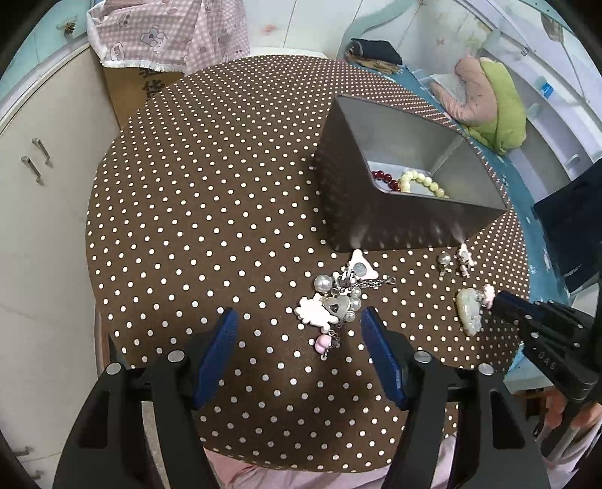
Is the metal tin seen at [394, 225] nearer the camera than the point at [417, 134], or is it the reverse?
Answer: the metal tin seen at [394, 225]
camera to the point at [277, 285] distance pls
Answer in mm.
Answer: 146mm
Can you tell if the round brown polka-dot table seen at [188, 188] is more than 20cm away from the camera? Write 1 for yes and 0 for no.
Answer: 0
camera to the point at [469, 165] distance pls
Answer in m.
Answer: 0.172m
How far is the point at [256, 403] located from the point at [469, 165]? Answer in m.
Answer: 0.262m
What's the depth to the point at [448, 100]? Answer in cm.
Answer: 103.5cm
